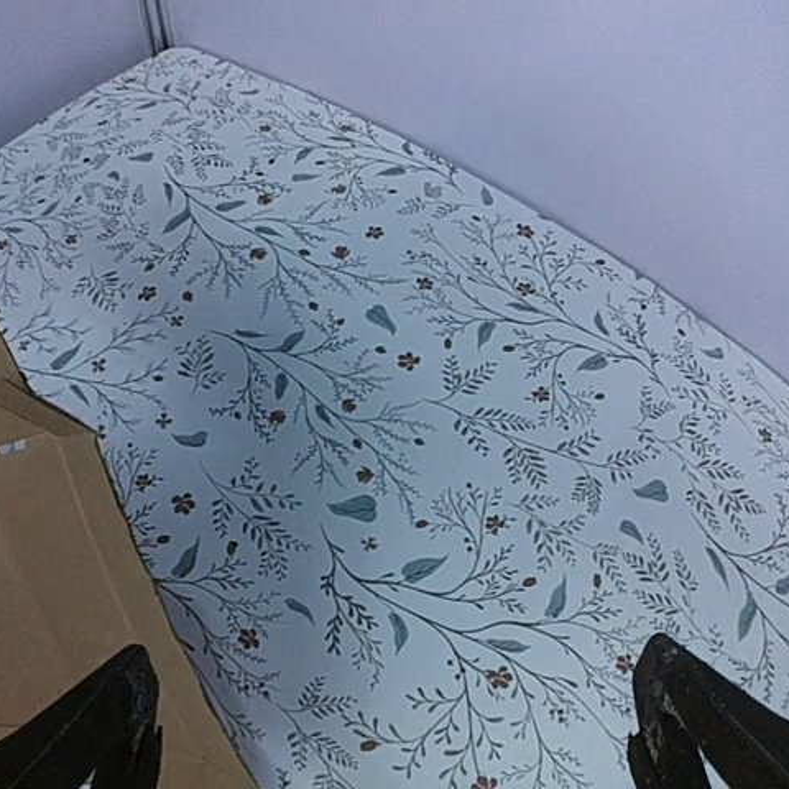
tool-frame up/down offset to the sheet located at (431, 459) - 12.4 centimetres down
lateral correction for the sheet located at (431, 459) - right
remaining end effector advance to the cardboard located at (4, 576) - 12.5 centimetres
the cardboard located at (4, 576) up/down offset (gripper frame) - 11.4 centimetres down
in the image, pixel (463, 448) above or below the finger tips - above
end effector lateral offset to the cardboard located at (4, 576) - 21.8 centimetres left
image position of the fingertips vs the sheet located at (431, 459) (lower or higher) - lower
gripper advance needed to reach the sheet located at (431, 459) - 28.0 centimetres
